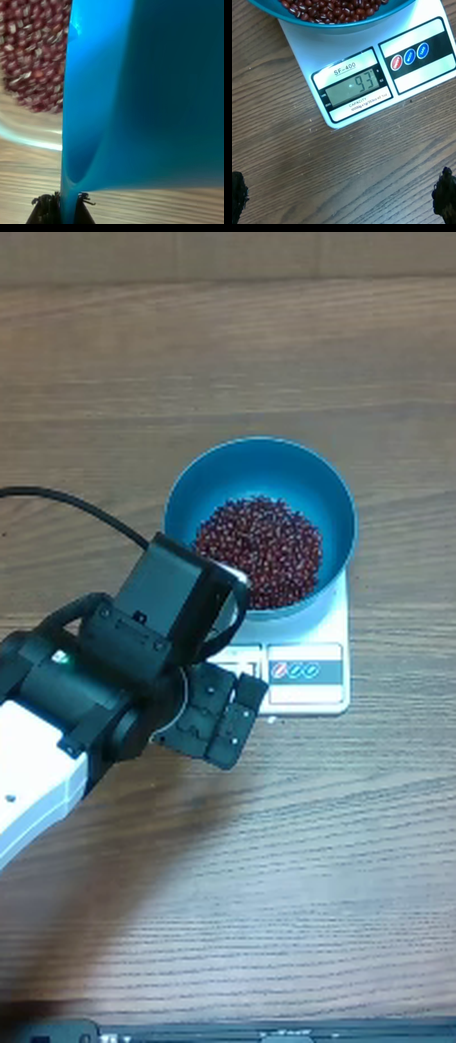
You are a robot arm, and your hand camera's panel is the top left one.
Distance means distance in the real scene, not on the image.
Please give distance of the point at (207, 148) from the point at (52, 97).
12.4 cm
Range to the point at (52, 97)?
17.3 cm
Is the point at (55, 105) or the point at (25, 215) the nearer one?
the point at (55, 105)
